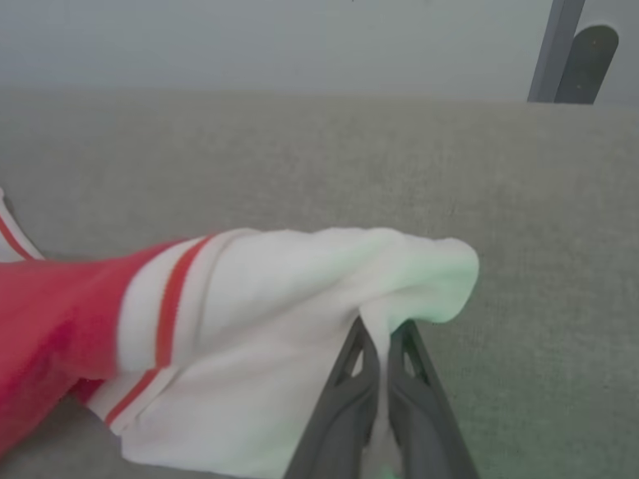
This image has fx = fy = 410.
[request] The spot at [45, 180] vs the spot at [568, 200], which is nearer the lens?
Options: the spot at [45, 180] | the spot at [568, 200]
[reply] the spot at [568, 200]
[request] I'd like the distance from the camera to the spot at [554, 452].
Options: 9.3 cm | 13.9 cm | 6.3 cm
[reply] 13.9 cm
[request] depth of the spot at [9, 48]
Options: 33.3 cm | 23.5 cm | 47.2 cm
[reply] 47.2 cm
[request] Could you figure out which of the spot at [497, 151] and the spot at [179, 398] is farther away?
Options: the spot at [497, 151] | the spot at [179, 398]
[reply] the spot at [497, 151]
